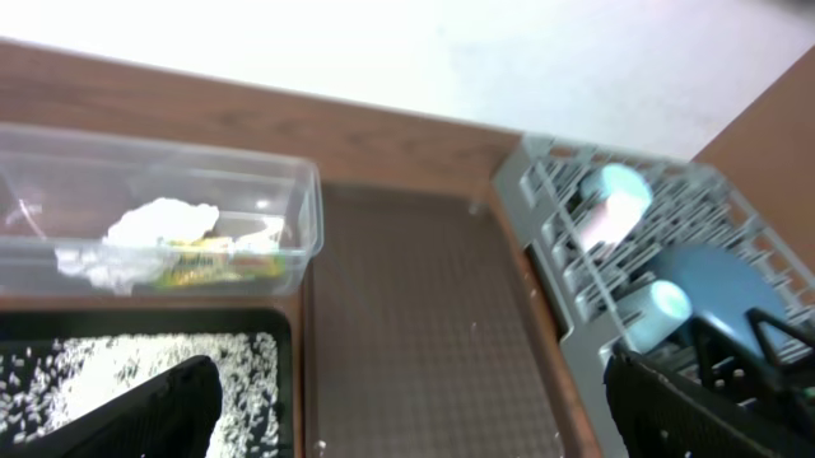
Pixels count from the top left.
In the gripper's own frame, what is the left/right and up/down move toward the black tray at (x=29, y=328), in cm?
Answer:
Left 33.1 centimeters, then down 16.2 centimeters
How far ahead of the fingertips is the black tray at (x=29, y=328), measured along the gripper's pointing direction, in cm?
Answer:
21.0 centimeters
